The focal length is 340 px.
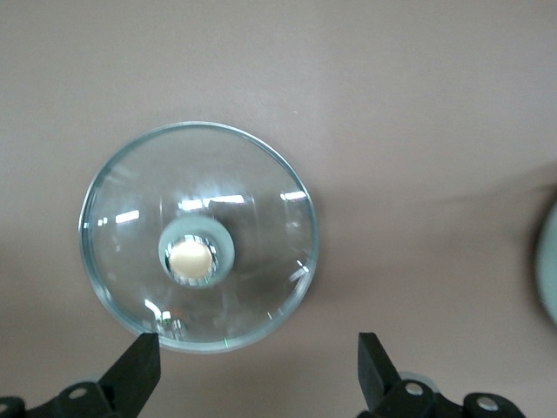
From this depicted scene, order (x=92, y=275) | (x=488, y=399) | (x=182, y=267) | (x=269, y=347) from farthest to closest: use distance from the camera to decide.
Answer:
(x=269, y=347), (x=92, y=275), (x=182, y=267), (x=488, y=399)

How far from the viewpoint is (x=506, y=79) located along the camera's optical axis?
34.9 cm

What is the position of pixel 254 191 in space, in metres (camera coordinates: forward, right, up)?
(0.347, -0.027, 0.022)

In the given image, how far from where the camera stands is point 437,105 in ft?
1.141

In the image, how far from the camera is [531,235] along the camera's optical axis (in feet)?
1.237

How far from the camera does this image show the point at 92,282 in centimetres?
34.1

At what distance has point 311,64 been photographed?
332mm

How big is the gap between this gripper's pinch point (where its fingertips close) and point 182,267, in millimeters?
154

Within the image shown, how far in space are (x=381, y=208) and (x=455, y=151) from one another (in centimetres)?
9.9

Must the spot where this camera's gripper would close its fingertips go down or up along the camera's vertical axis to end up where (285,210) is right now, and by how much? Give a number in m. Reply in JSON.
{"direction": "up", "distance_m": 0.065}

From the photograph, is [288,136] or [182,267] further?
[288,136]

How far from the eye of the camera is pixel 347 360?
0.385 m

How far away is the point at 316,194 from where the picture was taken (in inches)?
13.91

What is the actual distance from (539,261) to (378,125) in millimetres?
228

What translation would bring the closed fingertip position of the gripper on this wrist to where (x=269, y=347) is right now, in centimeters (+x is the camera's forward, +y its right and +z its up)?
(21.2, -0.3, -8.8)

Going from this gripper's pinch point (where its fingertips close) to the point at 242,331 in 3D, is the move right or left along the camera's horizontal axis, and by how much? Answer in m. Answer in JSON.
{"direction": "left", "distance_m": 0.032}

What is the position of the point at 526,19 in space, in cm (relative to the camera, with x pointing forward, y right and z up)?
(34.1, 25.0, 19.6)

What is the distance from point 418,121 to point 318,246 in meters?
0.167

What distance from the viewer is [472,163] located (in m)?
0.360

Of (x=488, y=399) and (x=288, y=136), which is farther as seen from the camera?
(x=288, y=136)

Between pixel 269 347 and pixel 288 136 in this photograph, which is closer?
pixel 288 136

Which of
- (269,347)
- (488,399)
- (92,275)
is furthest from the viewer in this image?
(269,347)

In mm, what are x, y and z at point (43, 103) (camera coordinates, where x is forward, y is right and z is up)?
(320, -228, 105)

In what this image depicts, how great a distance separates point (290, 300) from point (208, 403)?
0.503 ft

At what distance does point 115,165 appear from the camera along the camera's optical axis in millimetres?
333

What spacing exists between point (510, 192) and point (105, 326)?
463 millimetres

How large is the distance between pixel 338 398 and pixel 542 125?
0.378 meters
